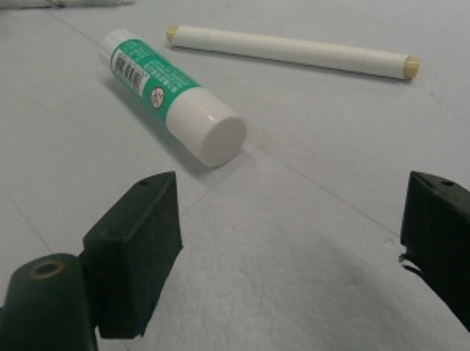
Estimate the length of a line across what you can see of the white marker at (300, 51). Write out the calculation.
Actual size ≈ 14.5 cm
Endpoints: (166, 32), (419, 69)
Size in the image = sqrt((419 - 166)^2 + (69 - 32)^2) = 256 px
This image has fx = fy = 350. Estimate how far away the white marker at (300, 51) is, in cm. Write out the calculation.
Depth = focal length * actual size / size in the image = 350 * 14.5 / 256 = 19.8 cm
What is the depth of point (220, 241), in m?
0.13
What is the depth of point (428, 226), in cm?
8.6
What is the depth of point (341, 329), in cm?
11.2
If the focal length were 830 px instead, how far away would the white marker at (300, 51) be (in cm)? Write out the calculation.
Depth = focal length * actual size / size in the image = 830 * 14.5 / 256 = 47.0 cm
